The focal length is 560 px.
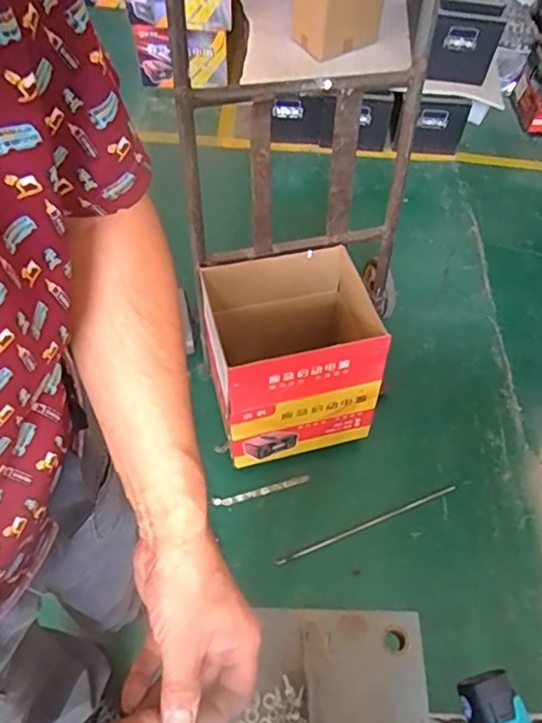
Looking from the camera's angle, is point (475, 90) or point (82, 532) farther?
point (475, 90)

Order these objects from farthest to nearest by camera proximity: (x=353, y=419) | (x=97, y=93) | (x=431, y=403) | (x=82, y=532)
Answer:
1. (x=431, y=403)
2. (x=353, y=419)
3. (x=82, y=532)
4. (x=97, y=93)

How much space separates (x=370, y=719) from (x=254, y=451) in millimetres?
871

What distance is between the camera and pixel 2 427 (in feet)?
0.994

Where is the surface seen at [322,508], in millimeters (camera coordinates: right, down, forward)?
(132, 368, 1395)

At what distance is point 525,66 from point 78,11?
2244 millimetres

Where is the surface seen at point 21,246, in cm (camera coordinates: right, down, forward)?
(-12.3, -5.7, 27.9)

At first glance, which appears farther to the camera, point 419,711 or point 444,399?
point 444,399

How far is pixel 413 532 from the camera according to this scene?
1.376 m

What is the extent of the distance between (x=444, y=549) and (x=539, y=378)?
23.30 inches

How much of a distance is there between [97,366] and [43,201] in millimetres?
142

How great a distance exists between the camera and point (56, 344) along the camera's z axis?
318mm

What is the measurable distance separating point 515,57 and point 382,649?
2.168 meters

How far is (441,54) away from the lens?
168.7cm

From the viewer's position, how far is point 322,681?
1.640ft

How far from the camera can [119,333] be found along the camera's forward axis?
0.373 m

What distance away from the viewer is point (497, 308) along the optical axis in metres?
1.745

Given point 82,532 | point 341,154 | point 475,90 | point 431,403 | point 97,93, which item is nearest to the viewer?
point 97,93

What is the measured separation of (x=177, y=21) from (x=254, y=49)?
1.374 m

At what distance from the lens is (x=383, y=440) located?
149.7 cm

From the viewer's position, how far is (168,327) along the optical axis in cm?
38.9

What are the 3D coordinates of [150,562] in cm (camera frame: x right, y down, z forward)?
(-8.2, 13.8, 38.9)

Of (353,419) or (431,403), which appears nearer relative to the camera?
(353,419)
